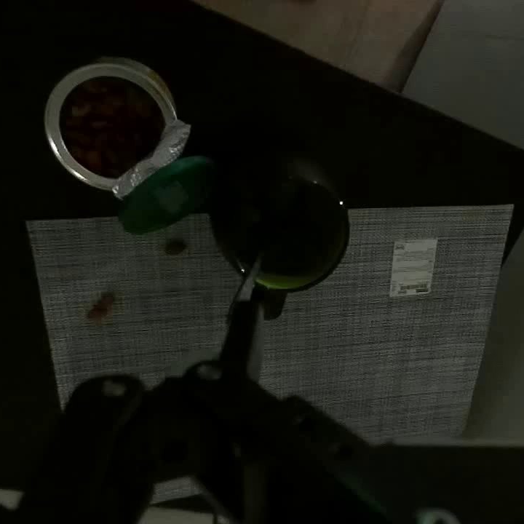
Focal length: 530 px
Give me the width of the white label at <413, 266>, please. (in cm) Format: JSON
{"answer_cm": 4.7}
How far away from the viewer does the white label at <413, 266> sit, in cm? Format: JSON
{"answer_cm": 53.7}
